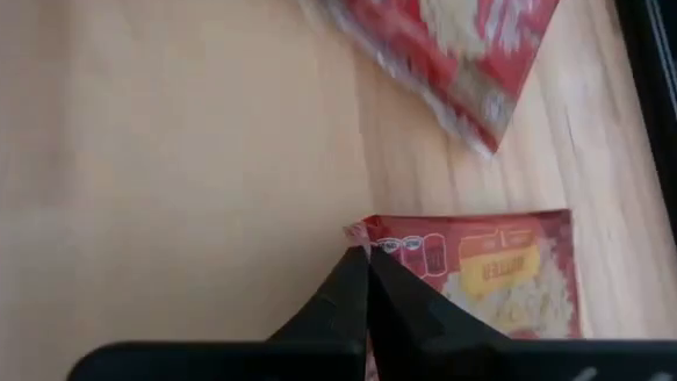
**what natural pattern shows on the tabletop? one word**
Grain

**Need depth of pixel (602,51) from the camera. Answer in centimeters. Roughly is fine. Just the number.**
30

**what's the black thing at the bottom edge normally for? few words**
Gripping and picking up objects

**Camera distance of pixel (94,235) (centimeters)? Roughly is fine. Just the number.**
11

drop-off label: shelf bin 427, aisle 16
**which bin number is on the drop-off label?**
The label says bin 427.

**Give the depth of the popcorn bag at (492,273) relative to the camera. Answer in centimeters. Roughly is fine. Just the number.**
18

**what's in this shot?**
Two red snack packets lie on a light wooden surface, with a black gripper in front of the lower one.

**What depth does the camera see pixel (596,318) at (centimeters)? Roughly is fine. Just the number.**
23

